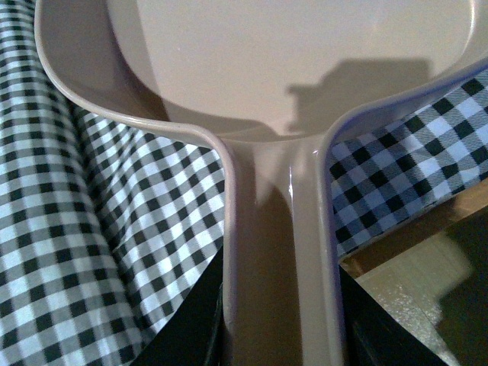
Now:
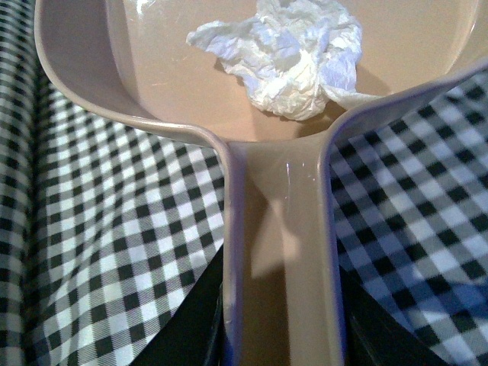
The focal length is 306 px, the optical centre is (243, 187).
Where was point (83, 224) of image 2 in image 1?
[119, 135]
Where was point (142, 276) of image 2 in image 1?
[171, 155]
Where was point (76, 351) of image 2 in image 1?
[135, 211]
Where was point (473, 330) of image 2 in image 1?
[422, 129]
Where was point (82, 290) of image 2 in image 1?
[129, 173]
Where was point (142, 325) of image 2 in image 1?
[177, 187]
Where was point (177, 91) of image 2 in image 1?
out of view
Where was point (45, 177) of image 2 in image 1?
[80, 109]
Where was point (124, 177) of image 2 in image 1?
hidden
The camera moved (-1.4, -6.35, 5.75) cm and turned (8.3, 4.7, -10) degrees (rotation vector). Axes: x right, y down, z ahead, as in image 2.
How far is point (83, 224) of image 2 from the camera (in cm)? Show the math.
Match in image 1: (119, 135)
Lens distortion: small
Corrected for the turn = (119, 135) rotated by (-8.3, -4.7, 10) degrees = (99, 155)
Disparity in y = 155 - 224 = -69 px
Pixels from centre = 155 - 187 = -32 px
Depth = (focal length · move down - pixels from centre · move ahead) / disparity = (306 · (-6.35) - (-32) · 5.75) / (-69) = (-1943.1 - (-184)) / (-69) = -1759.1 / (-69) = 25.5 cm
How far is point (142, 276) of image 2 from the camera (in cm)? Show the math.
Match in image 1: (171, 155)
Lens distortion: small
Corrected for the turn = (171, 155) rotated by (-8.3, -4.7, 10) degrees = (148, 185)
Disparity in y = 185 - 276 = -91 px
Pixels from centre = 185 - 187 = -2 px
Depth = (focal length · move down - pixels from centre · move ahead) / disparity = (306 · (-6.35) - (-2) · 5.75) / (-91) = (-1943.1 - (-11.5)) / (-91) = -1931.6 / (-91) = 21.2 cm
